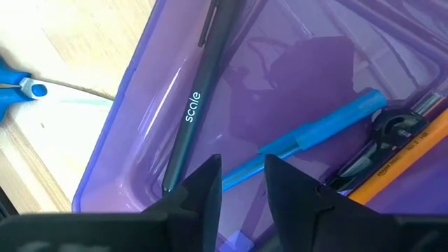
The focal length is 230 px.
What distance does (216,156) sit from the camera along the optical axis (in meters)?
0.098

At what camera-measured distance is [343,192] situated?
113mm

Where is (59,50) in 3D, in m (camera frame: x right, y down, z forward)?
(-0.124, -0.057, 0.170)

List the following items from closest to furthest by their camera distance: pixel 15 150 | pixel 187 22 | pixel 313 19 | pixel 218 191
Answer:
1. pixel 218 191
2. pixel 313 19
3. pixel 187 22
4. pixel 15 150

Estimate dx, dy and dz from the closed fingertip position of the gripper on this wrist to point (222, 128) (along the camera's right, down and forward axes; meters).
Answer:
(-0.012, -0.017, 0.028)

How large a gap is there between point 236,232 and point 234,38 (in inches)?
4.80

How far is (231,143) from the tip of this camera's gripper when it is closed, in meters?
0.029

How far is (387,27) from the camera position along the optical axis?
0.326 ft

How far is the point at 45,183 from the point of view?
0.216m

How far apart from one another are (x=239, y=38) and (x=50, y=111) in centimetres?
17.2

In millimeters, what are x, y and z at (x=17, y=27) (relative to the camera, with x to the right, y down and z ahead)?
(-164, -78, 179)

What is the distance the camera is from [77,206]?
204mm

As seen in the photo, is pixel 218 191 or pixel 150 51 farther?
pixel 150 51

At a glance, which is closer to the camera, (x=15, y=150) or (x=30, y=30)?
(x=30, y=30)

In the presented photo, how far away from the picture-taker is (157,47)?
0.140 metres

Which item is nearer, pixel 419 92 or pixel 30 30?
pixel 419 92

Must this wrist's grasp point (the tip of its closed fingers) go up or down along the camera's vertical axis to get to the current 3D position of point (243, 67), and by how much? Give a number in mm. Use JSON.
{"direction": "up", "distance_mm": 51}

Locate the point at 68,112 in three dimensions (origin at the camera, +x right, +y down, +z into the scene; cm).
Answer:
(-12.6, -1.1, 18.2)

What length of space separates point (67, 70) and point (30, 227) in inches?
6.81

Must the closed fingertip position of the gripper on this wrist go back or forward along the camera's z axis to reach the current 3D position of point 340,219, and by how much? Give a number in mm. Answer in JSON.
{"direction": "back", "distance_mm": 61}

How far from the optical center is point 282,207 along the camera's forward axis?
80mm

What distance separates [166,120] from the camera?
0.150 m

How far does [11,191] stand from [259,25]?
0.982 ft

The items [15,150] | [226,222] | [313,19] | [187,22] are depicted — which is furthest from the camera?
[15,150]

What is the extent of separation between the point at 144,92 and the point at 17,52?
12.9 centimetres

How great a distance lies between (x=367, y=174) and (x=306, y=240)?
65 millimetres

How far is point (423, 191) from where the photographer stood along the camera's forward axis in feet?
0.359
